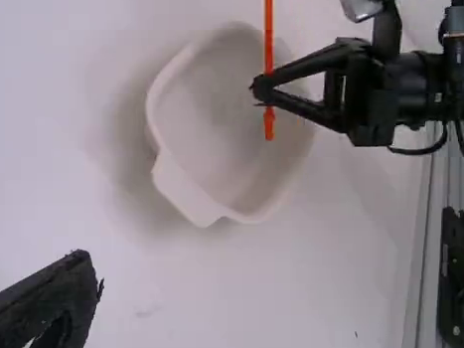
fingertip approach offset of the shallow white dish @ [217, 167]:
22.3cm
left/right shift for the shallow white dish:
left: 5.9cm
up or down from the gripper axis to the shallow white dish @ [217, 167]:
down
